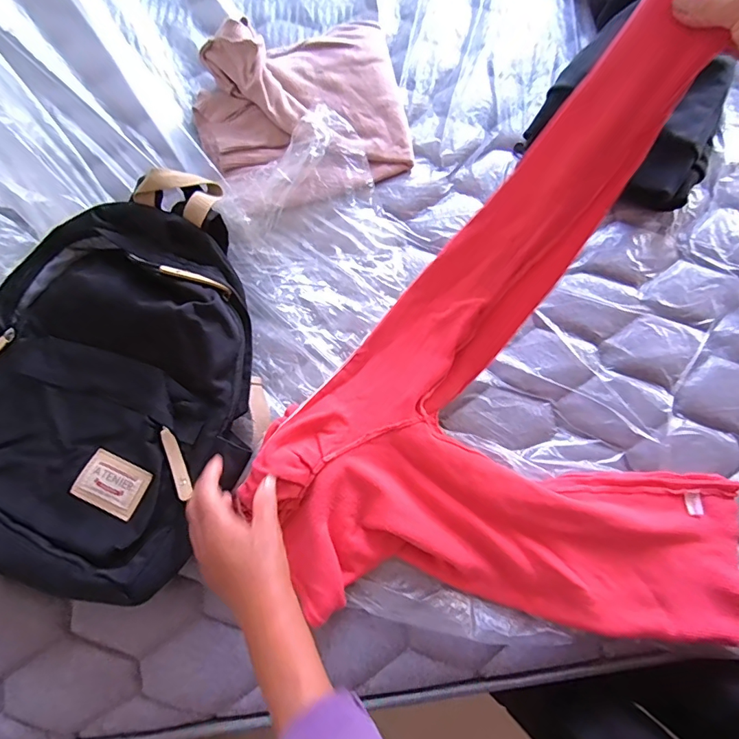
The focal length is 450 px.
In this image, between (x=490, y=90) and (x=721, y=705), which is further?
(x=490, y=90)

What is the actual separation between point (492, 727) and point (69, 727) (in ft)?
3.393

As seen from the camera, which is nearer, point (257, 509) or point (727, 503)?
point (257, 509)

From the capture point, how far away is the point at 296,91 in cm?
62.1

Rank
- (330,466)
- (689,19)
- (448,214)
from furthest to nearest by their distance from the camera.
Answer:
(448,214) > (330,466) > (689,19)

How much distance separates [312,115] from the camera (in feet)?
2.008

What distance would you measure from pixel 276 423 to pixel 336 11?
656mm

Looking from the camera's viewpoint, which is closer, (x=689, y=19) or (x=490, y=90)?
(x=689, y=19)

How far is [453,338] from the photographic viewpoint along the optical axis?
1.720 ft

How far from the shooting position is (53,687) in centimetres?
50.2

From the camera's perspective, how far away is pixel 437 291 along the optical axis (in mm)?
526

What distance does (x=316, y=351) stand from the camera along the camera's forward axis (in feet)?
1.864

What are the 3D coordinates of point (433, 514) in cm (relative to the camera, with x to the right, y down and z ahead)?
(7.1, 16.1, 50.4)

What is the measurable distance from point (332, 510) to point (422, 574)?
131mm

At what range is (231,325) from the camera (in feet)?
1.692

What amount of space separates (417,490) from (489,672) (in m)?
0.223

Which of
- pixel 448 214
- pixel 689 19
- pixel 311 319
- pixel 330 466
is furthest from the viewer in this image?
pixel 448 214

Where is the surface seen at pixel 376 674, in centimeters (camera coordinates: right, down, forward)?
(0.7, 34.0, 50.7)

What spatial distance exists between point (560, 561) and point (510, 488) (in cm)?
9.6

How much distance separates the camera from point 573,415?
22.11 inches

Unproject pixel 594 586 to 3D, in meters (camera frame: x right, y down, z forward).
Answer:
(0.247, 0.238, 0.497)

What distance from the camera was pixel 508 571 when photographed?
0.498 metres

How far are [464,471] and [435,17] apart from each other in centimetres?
69.8
